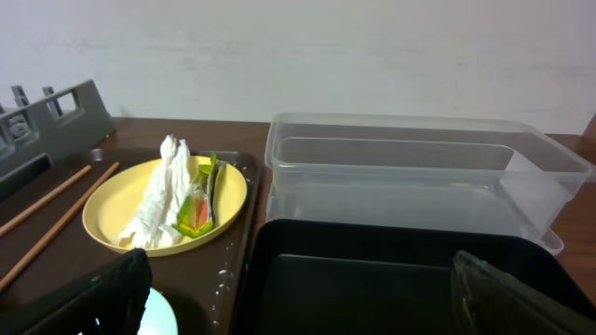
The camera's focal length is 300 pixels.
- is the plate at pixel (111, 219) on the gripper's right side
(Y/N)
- N.
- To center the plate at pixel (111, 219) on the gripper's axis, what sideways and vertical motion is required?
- Left by 21.4 cm, down by 12.9 cm.
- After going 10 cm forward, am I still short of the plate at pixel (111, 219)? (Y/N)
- Y.
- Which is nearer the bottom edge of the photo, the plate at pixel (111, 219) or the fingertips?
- The fingertips.
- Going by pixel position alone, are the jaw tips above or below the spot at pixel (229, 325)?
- Above.
